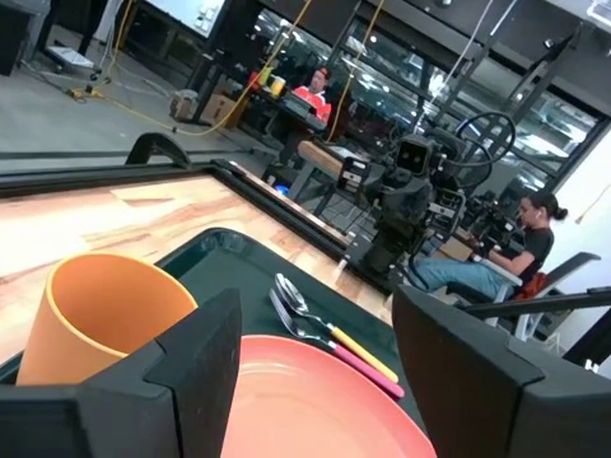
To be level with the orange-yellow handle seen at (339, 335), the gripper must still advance 34.6 centimeters.
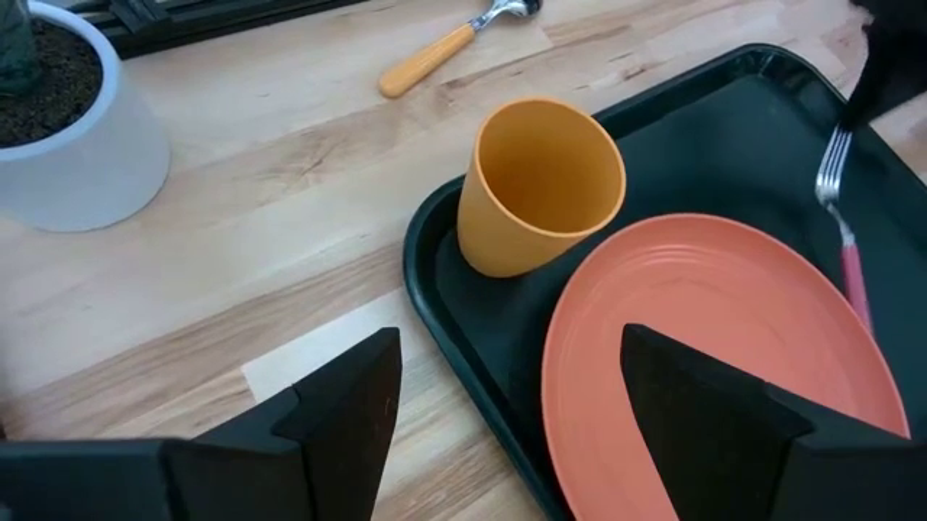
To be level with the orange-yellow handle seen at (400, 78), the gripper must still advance 28.1 centimeters.
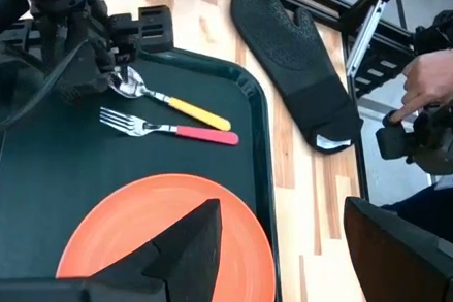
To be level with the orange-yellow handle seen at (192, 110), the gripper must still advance 38.8 centimeters.
